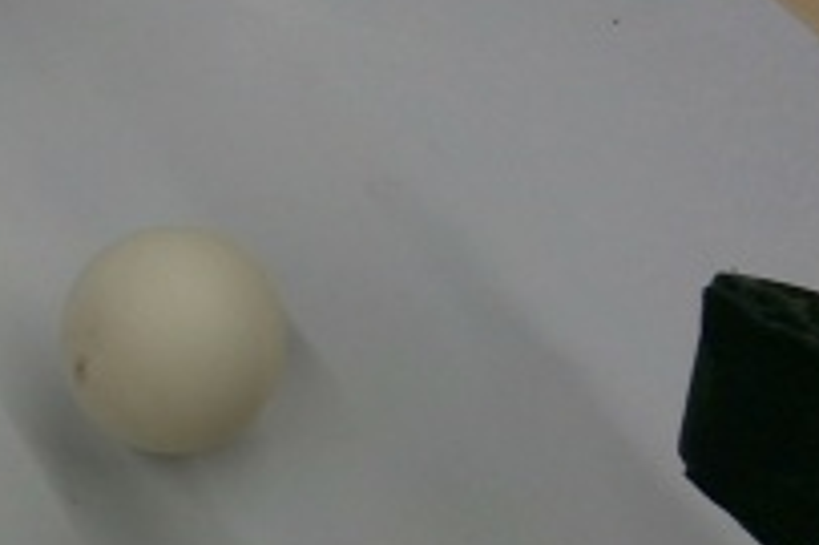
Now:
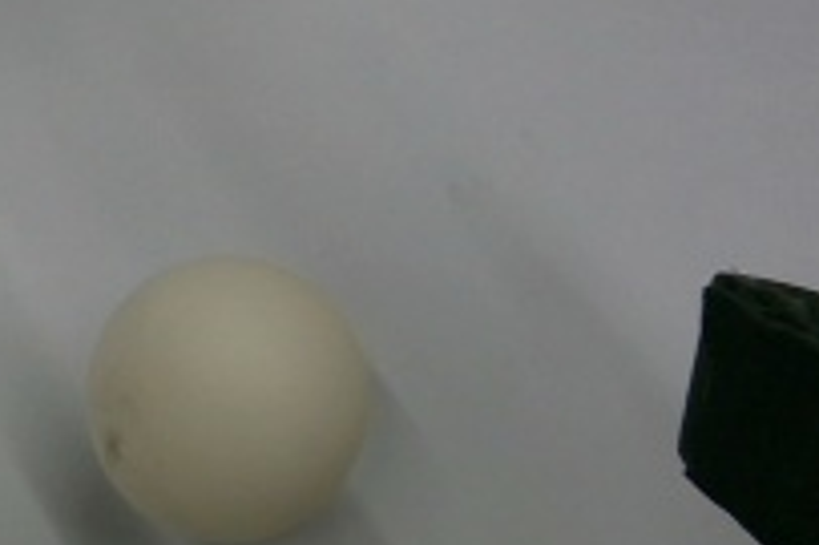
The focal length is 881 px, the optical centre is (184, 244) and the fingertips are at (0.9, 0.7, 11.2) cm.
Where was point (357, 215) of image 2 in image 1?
[288, 207]
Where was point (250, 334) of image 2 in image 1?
[190, 283]
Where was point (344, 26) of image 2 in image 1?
[282, 52]
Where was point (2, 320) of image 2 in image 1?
out of view
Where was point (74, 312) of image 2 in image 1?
[47, 280]
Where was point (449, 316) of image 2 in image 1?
[364, 289]
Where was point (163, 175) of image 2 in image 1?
[124, 172]
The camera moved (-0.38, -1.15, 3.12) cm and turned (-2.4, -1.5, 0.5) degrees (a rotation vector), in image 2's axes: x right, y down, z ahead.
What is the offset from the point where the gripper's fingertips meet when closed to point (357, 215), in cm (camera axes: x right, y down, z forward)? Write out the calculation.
In image 1: (288, 207)
Lens distortion: small
With the camera's turn undone = (288, 207) rotated by (2.4, 1.5, -0.5) degrees = (311, 169)
Disparity in x = 311 - 357 = -46 px
Pixels from centre = 311 - 184 = 127 px
Depth = (focal length * move right - pixels from centre * move ahead) / disparity = (881 * (-0.38) - 127 * 3.12) / (-46) = (-334.78 - 396.24) / (-46) = -731.02 / (-46) = 15.9 cm
Right of the camera = (x - centre x) * depth / focal length = (357 - 184) * 15.9 / 881 = 3.1 cm
Down from the camera = (y - centre y) * depth / focal length = (215 - 244) * 15.9 / 881 = -0.5 cm
Offset = (right, down, depth) - fingertips = (3.1, -0.5, 15.9) - (0.9, 0.7, 11.2) = (2.2, -1.2, 4.7) cm
If I closed now, would that point be between the fingertips? no
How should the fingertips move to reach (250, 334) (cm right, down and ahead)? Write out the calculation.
In image 1: (190, 283)
Lens distortion: small
With the camera's turn undone = (190, 283) rotated by (2.4, 1.5, -0.5) degrees = (213, 246)
Disparity in y = 246 - 334 = -88 px
Pixels from centre = 246 - 244 = 2 px
Depth = (focal length * move down - pixels from centre * move ahead) / disparity = (881 * (-1.15) - 2 * 3.12) / (-88) = (-1013.15 - 6.24) / (-88) = -1019.39 / (-88) = 11.6 cm
Right of the camera = (x - centre x) * depth / focal length = (250 - 184) * 11.6 / 881 = 0.9 cm
Down from the camera = (y - centre y) * depth / focal length = (334 - 244) * 11.6 / 881 = 1.2 cm
Offset = (right, down, depth) - fingertips = (0.9, 1.2, 11.6) - (0.9, 0.7, 11.2) = (0.0, 0.5, 0.4) cm
If I closed now, would that point be between the fingertips? yes
